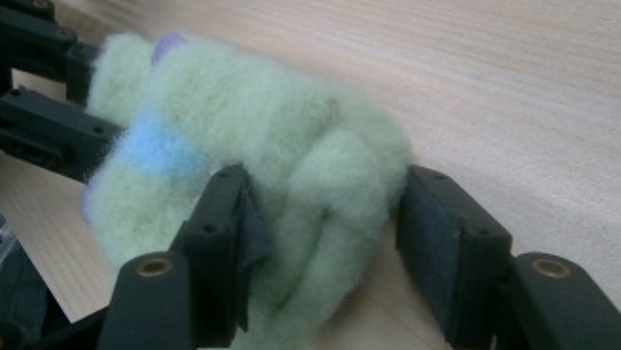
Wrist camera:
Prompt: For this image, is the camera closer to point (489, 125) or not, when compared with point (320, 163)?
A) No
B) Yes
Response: A)

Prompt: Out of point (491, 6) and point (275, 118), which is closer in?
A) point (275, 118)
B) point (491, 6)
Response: A)

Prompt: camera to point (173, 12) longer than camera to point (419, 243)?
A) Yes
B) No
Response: A)

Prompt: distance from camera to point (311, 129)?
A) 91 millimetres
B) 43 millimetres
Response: A)

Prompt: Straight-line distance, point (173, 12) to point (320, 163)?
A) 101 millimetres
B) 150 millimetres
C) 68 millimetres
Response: B)

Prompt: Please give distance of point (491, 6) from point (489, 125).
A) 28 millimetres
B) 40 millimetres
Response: B)

